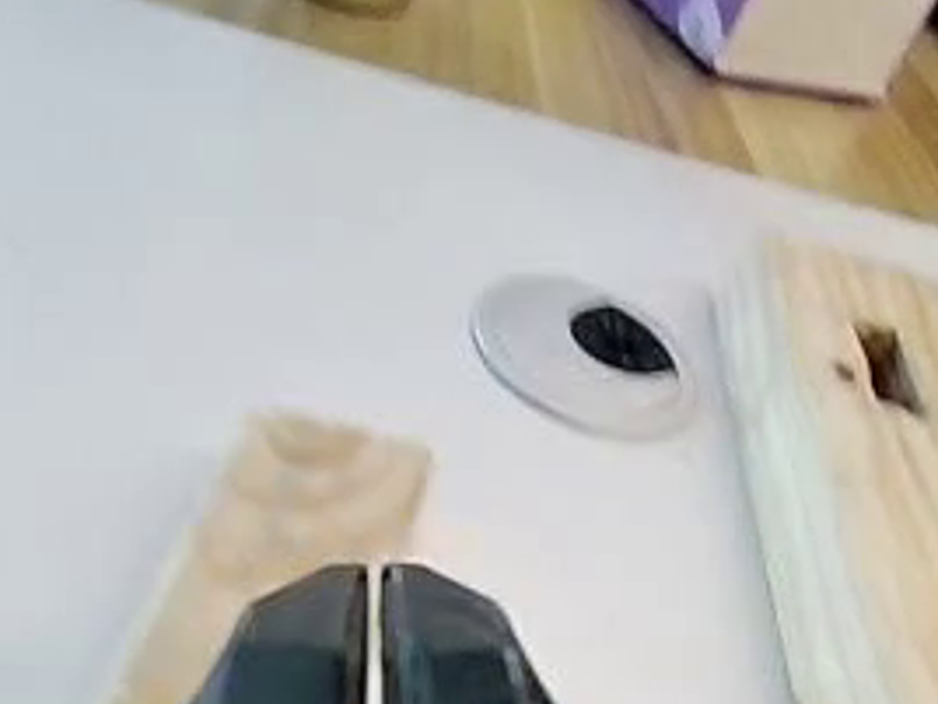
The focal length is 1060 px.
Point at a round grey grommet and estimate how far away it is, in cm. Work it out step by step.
Position in the image: (568, 344)
Edges: (477, 303), (690, 410)
Span in pixels = sqrt((690 - 477)**2 + (410 - 303)**2) = 238 px
Physical span ~ 5.5 cm
Depth = focal length * physical span / span in pixels = 1060 * 5.5 / 238 = 24.5 cm
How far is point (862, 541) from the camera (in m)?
0.199
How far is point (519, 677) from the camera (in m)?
0.073
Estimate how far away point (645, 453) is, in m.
0.231
